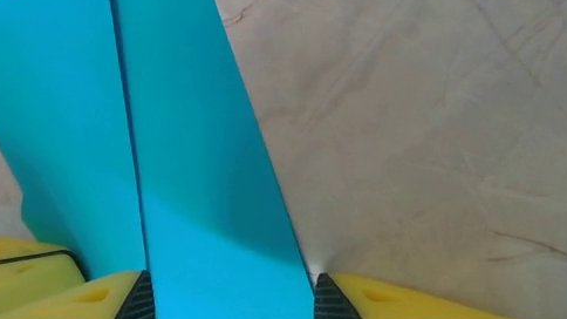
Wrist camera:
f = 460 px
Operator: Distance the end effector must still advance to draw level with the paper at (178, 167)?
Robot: Around 2.0 cm
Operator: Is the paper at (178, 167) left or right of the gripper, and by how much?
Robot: Left by 1.3 cm
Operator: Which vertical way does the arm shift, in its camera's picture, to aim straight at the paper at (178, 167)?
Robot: Up
